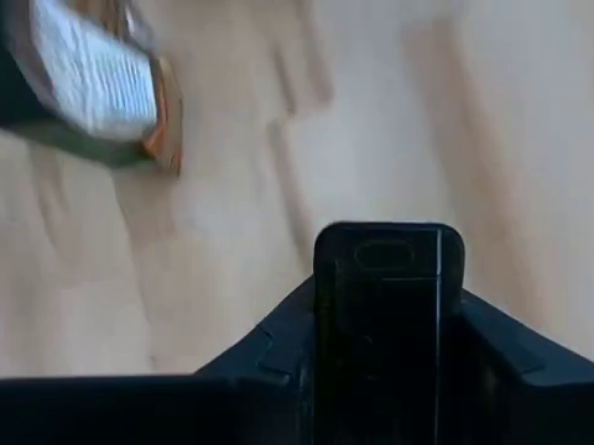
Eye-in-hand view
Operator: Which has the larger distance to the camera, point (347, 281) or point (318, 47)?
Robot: Point (318, 47)
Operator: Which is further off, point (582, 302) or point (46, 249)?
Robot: Point (46, 249)
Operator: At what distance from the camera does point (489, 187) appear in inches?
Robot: 8.4 inches
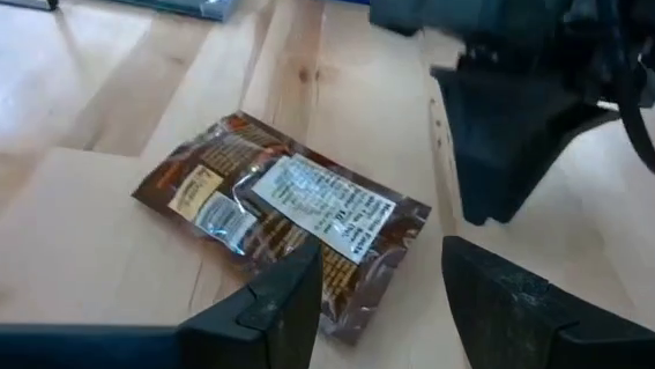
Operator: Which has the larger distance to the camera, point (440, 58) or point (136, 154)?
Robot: Point (440, 58)
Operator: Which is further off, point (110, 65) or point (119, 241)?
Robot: Point (110, 65)
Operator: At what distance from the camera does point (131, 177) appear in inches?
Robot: 7.8 inches
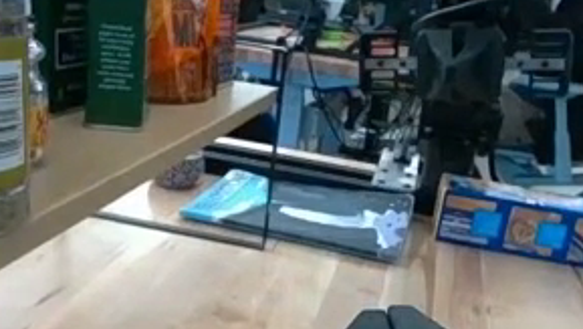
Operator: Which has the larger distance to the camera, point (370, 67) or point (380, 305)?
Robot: Point (370, 67)
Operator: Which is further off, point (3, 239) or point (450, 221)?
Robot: Point (450, 221)
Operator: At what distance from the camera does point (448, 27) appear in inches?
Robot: 22.7 inches
